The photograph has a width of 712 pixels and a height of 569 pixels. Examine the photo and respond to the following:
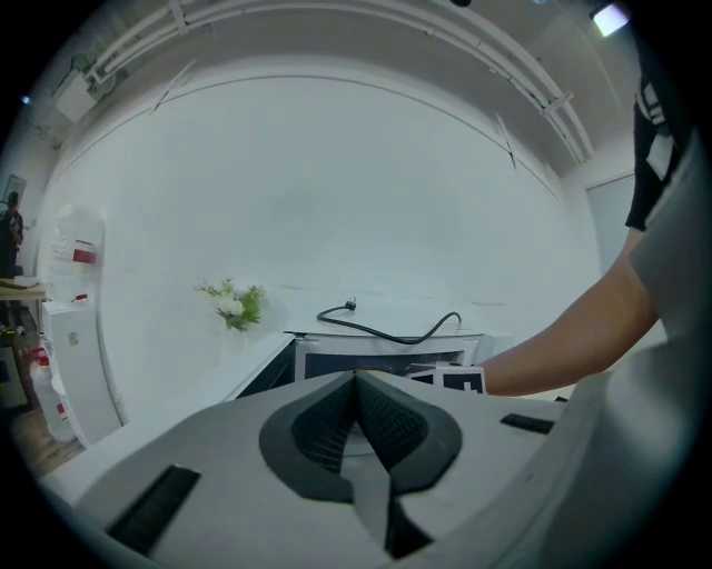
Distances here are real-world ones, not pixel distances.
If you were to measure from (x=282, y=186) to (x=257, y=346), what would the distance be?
0.583 meters

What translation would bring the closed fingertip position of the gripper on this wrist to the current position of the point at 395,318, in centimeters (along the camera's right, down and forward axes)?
(13.0, 6.9, 47.3)

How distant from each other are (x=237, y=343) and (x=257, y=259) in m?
0.271

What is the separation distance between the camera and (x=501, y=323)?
2.320ft

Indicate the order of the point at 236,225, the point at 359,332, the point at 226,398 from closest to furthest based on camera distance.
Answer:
the point at 226,398
the point at 359,332
the point at 236,225

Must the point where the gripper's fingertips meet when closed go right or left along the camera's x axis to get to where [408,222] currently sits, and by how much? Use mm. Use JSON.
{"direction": "right", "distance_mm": 192}

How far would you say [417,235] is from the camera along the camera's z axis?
61.3 cm

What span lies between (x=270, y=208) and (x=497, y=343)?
2.412 feet

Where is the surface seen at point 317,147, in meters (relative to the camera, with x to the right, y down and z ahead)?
(-0.155, -0.546, 0.549)

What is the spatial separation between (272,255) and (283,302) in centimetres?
16.2

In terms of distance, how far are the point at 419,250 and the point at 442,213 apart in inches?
8.39

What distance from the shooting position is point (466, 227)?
26.26 inches

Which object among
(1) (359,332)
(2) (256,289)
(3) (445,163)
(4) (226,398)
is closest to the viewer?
(4) (226,398)

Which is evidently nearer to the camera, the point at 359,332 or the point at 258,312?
the point at 359,332

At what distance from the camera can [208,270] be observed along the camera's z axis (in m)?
0.469

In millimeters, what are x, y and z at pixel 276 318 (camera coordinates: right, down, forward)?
(-258, 110, 505)

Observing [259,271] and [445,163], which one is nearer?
[259,271]

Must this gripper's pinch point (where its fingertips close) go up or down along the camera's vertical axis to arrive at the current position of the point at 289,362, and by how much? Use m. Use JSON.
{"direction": "down", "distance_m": 0.040}

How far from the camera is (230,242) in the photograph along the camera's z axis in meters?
0.487

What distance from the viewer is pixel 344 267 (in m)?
0.556

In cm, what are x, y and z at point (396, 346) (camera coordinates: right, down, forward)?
(6.1, 9.5, 24.5)

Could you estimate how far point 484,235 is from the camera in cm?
69.0

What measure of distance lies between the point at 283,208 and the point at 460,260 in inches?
28.60

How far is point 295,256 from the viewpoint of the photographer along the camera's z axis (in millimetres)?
527

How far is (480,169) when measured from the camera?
71.5 centimetres

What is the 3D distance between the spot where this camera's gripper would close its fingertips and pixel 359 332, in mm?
133

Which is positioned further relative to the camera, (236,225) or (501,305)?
(501,305)
